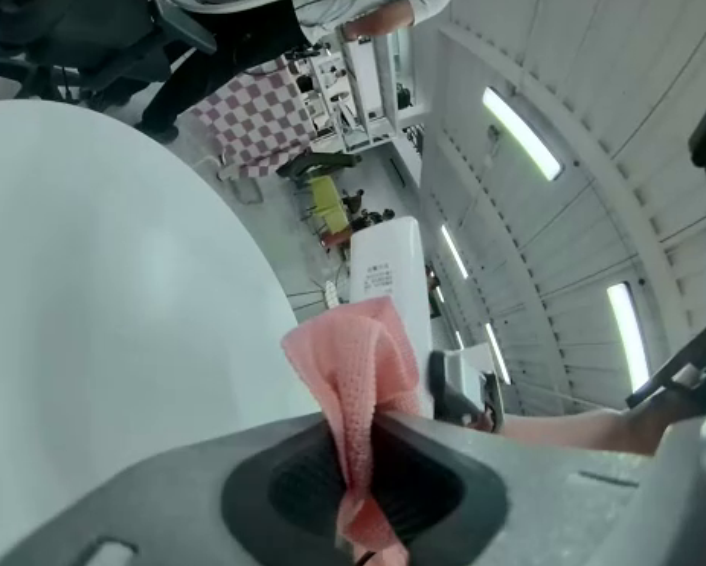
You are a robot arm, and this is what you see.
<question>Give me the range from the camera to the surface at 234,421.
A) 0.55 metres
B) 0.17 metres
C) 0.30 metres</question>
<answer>B)</answer>
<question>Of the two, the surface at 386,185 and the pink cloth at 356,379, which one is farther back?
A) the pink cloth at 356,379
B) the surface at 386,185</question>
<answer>B)</answer>
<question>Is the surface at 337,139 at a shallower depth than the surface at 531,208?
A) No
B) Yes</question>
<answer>A)</answer>
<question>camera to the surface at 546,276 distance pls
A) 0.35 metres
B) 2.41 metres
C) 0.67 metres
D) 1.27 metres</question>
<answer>B)</answer>
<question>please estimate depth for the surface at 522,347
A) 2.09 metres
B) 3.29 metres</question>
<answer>B)</answer>
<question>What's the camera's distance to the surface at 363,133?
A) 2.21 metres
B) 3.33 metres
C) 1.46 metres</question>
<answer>B)</answer>
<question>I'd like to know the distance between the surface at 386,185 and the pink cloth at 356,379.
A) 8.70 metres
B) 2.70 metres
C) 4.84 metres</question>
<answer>C)</answer>
